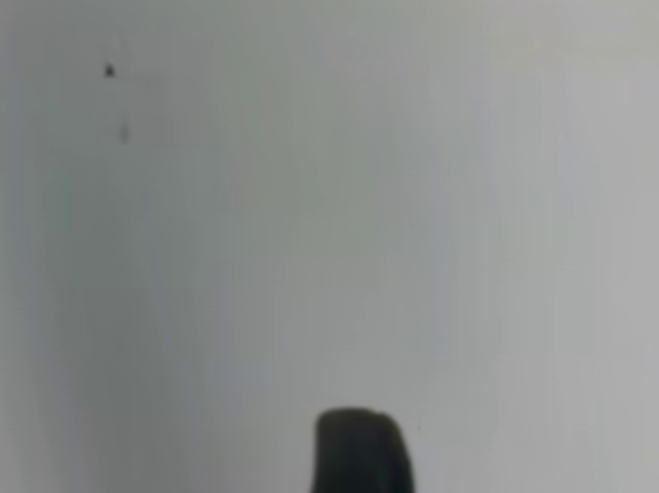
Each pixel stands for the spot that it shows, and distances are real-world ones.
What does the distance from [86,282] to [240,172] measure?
64 mm

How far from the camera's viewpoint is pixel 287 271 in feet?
1.481

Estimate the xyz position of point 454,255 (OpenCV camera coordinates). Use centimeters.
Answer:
(4.0, 0.3, 44.9)

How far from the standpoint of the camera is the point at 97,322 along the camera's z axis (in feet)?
1.494

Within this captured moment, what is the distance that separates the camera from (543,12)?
44.0 cm

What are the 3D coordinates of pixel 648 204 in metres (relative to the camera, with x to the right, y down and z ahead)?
(0.101, -0.014, 0.445)

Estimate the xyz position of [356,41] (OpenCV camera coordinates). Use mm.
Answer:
(9, -67, 442)

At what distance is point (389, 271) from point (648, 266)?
8.2 cm

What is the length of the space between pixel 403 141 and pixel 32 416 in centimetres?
15.5

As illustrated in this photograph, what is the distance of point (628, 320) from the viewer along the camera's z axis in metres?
0.450

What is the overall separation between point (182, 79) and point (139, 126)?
0.021 meters

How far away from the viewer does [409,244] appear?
0.449 meters

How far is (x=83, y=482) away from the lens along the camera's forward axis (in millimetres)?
462

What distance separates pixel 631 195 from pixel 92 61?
0.179 meters

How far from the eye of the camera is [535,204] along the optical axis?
0.446 m

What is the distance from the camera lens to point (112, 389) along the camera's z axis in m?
0.458

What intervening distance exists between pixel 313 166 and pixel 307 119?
0.051ft

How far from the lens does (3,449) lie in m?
0.462
